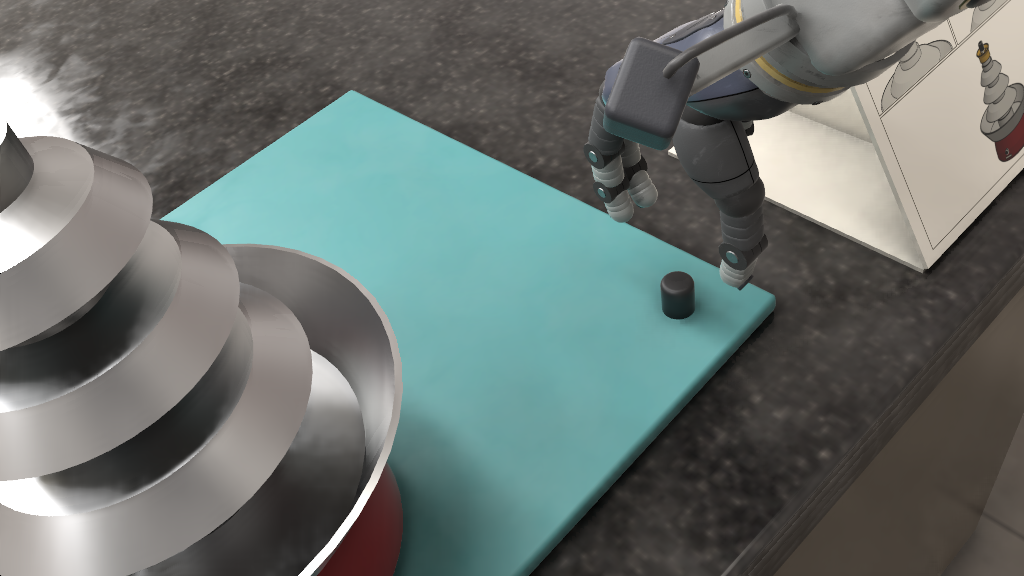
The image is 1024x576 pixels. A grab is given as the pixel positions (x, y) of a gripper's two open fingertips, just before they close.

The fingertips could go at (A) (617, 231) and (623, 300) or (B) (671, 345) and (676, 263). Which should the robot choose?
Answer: B

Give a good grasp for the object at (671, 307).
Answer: [[643, 304], [713, 301]]

